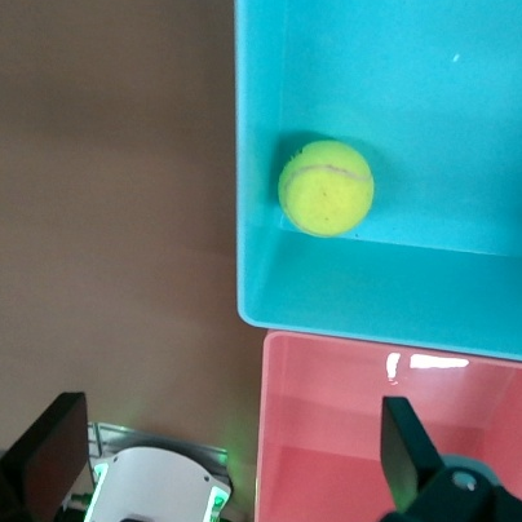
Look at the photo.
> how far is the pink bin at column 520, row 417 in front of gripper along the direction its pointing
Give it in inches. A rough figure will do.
Around 10 in
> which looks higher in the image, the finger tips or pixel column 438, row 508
The finger tips
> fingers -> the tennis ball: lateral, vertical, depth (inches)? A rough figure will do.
Right by 2 in; up by 3 in; forward by 6 in
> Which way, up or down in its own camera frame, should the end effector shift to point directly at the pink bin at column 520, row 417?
Down
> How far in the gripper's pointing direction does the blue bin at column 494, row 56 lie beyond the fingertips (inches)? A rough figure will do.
Around 6 in
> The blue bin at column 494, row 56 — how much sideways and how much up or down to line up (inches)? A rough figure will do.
Right by 6 in; up by 6 in
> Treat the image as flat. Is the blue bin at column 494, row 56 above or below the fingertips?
Above
